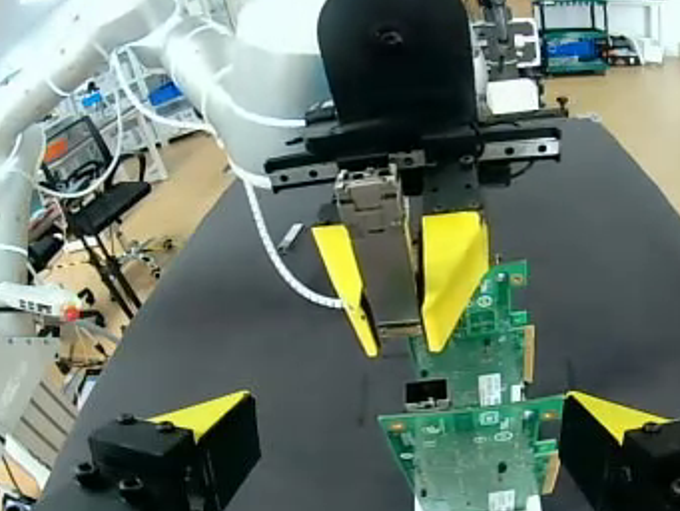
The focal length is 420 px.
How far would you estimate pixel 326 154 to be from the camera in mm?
191

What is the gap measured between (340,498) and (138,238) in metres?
2.846

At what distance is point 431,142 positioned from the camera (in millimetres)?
167

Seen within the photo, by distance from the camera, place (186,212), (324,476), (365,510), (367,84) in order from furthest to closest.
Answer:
(186,212) → (324,476) → (365,510) → (367,84)

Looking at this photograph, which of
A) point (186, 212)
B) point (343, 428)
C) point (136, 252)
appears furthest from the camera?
point (186, 212)

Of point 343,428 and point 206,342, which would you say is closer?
point 343,428

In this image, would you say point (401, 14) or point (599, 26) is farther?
point (599, 26)

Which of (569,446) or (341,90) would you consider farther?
(341,90)

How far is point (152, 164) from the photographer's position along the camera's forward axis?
12.486 feet

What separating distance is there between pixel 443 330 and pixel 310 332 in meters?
0.299

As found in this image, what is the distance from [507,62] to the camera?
1.902 meters

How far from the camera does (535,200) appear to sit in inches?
18.30

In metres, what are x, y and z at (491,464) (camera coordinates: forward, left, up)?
(0.151, -0.059, -0.088)

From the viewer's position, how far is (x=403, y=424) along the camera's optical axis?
0.137 metres

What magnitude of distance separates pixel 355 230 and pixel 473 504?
0.169 meters

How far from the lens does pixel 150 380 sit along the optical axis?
0.409 m

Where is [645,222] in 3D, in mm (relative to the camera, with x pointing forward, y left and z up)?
(373, -331, 37)

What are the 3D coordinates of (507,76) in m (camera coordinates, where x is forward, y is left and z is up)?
(1.943, -0.844, 0.949)

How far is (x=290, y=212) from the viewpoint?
608 mm

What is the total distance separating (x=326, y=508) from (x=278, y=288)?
0.263m

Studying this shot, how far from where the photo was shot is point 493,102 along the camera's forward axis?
1920mm

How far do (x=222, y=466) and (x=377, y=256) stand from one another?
0.203 feet

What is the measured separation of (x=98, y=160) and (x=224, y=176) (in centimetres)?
106.8
